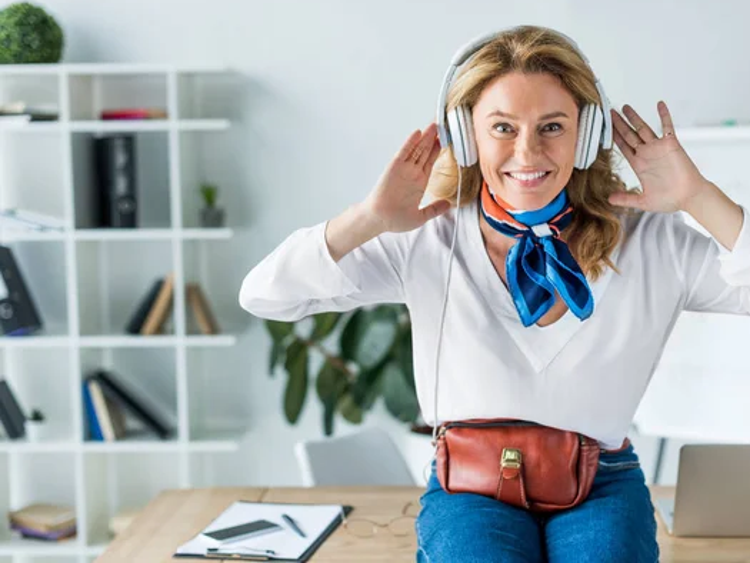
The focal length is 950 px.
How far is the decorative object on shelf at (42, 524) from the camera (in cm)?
331.0
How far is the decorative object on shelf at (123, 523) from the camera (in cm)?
333.6
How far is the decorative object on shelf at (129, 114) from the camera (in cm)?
324.6
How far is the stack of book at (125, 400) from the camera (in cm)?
327.9
